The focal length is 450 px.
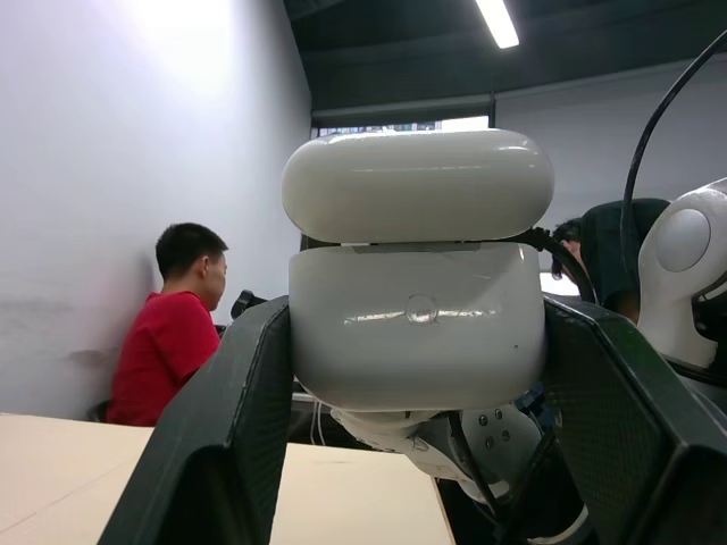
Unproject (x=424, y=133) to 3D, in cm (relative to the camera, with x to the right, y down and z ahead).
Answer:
(1.3, -2.6, 8.2)

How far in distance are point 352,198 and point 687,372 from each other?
24.8cm

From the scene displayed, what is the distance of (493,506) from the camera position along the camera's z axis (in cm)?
23.6

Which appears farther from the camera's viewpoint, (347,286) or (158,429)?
(347,286)

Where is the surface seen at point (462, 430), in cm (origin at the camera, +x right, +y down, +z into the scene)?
(5.4, 7.8, 22.3)

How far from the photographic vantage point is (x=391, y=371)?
8.5 cm

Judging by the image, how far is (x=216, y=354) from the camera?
0.074 meters

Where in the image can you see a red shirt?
(170,346)

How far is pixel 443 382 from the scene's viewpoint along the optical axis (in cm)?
8.4

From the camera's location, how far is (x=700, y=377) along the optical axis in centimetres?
23.4

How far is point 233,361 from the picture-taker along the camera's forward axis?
0.236 ft

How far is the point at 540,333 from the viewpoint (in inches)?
3.39

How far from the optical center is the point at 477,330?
0.085 metres

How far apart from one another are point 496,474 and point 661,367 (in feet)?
0.662

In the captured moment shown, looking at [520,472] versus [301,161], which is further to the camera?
[520,472]

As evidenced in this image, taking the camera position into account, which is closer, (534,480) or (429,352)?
(429,352)
